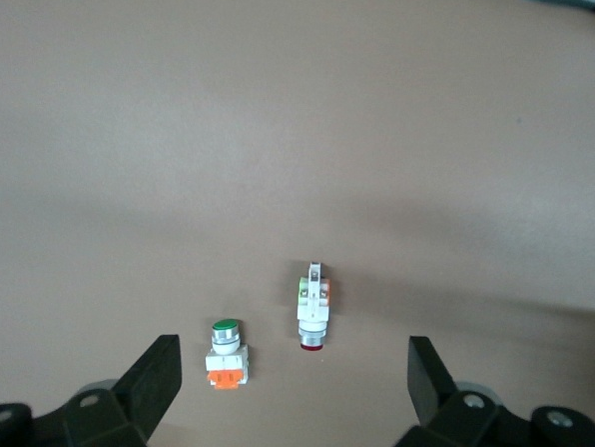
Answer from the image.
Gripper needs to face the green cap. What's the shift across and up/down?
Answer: left 82 mm, down 104 mm
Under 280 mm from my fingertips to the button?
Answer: yes
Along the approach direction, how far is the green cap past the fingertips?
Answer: 214 mm
